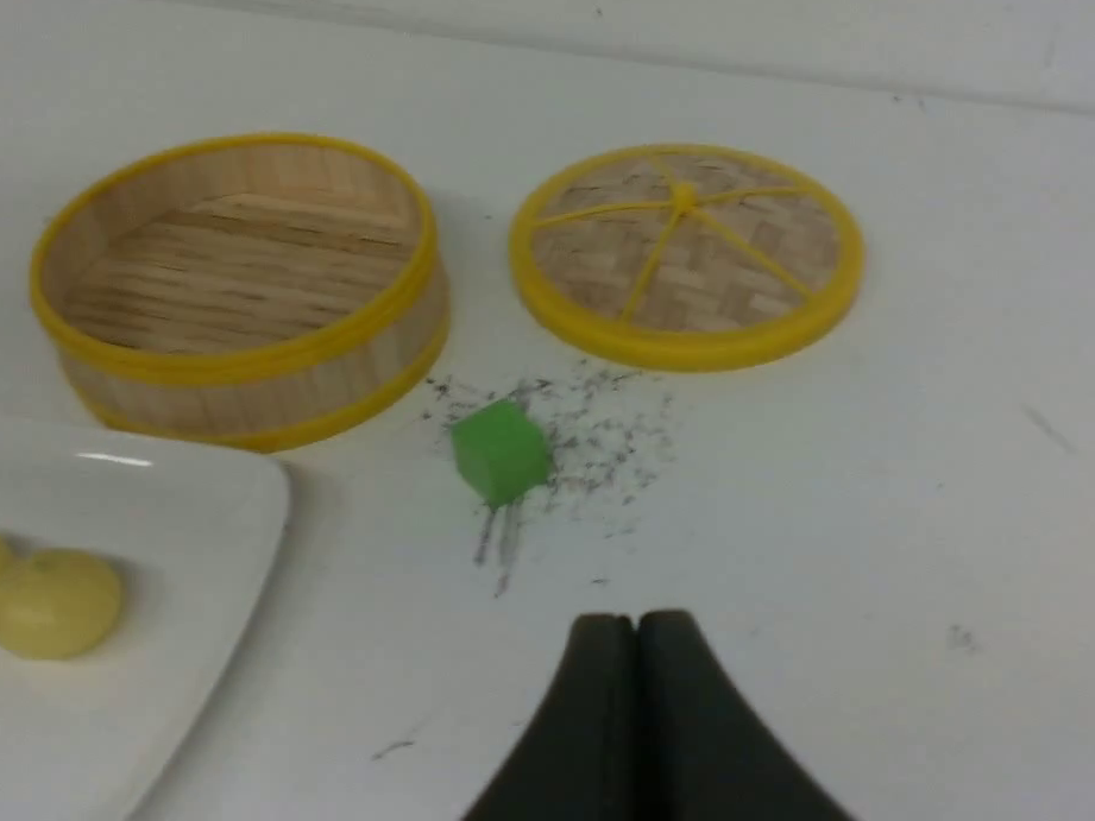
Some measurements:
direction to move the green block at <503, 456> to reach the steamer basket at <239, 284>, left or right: left
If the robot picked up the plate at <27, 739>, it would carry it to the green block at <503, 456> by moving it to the right in the frame.
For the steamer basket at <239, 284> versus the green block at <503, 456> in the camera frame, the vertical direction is up.
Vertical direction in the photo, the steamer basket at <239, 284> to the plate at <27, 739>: down.
